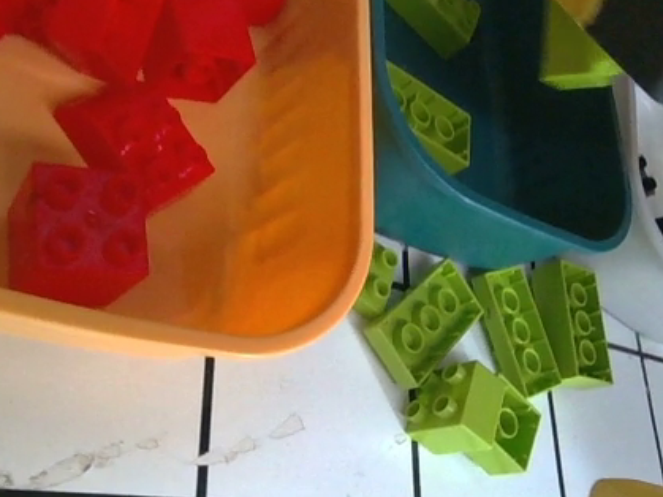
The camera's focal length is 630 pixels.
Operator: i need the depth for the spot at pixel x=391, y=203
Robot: 10.2 in
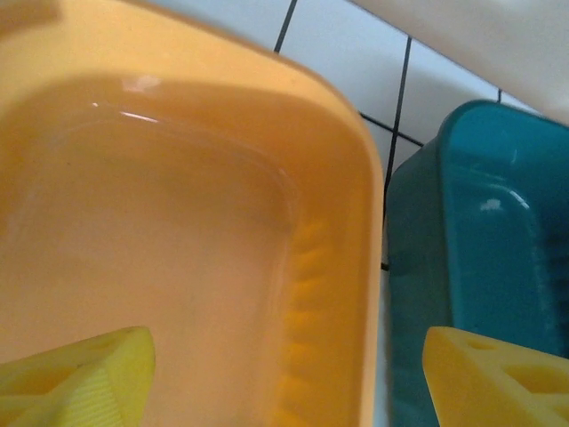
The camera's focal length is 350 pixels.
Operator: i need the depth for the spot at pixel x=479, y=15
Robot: 10.6 in
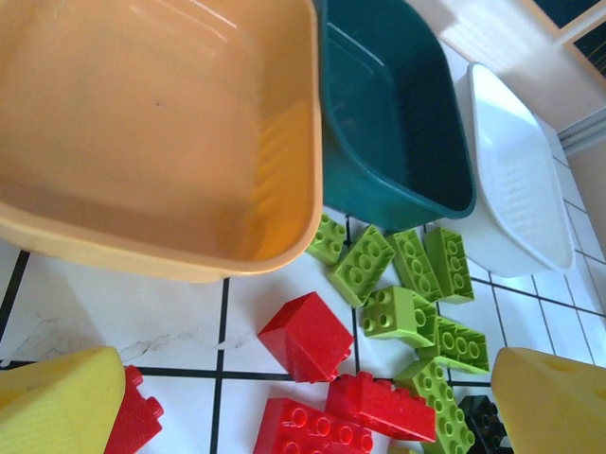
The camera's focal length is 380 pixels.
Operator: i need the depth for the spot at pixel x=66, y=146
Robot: 7.7 in
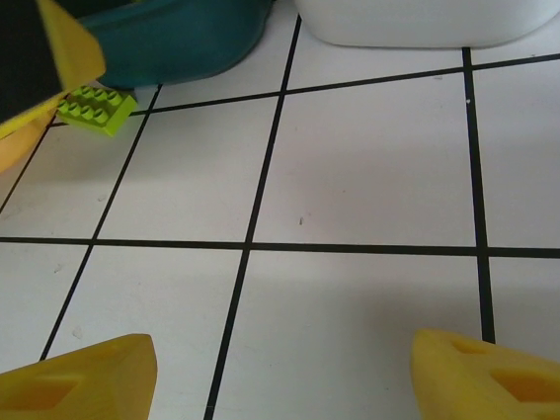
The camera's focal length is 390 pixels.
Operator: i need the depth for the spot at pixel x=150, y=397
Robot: 3.6 in
